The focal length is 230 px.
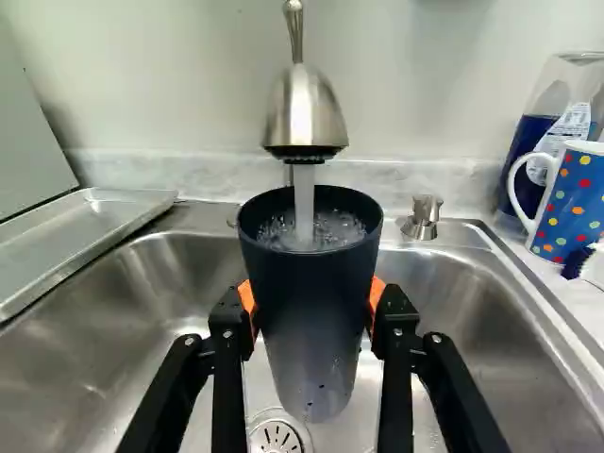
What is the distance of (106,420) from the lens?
30.9 cm

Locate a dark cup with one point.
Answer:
(308, 354)

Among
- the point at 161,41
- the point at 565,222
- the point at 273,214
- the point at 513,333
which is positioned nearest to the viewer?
the point at 273,214

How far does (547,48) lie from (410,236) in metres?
0.334

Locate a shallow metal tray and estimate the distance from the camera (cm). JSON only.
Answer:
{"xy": [80, 235], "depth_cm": 37.3}

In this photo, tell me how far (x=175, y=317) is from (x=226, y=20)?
513mm

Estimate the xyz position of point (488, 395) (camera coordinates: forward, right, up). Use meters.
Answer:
(0.245, 0.198, -0.178)

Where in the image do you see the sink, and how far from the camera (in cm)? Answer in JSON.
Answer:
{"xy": [175, 284], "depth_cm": 42.0}

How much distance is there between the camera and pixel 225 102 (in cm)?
40.5

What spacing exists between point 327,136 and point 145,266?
40.0 centimetres

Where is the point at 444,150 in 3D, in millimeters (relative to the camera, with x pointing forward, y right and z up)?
(399, 238, 152)

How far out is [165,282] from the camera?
411 millimetres

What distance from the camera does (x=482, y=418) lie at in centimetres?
8.3

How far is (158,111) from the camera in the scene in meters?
0.430

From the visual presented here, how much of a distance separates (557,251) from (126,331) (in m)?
0.628

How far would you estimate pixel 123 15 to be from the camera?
1.157 ft

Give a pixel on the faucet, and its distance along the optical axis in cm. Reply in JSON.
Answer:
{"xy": [308, 108], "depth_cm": 11.7}

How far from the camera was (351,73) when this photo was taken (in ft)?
1.171

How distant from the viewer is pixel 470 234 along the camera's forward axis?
0.359 meters

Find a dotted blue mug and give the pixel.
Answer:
[573, 204]

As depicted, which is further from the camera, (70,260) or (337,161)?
(337,161)

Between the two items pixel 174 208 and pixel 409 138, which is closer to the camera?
pixel 409 138
